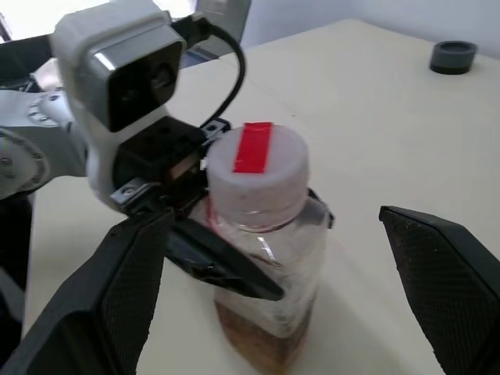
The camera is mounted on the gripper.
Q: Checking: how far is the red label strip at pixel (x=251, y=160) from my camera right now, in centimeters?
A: 11.3 centimeters
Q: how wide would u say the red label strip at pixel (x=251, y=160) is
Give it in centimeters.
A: 1.2 centimeters
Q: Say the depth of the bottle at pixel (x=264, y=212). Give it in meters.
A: 0.114 meters
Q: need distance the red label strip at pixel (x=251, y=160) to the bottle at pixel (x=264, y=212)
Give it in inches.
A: 0.8 inches
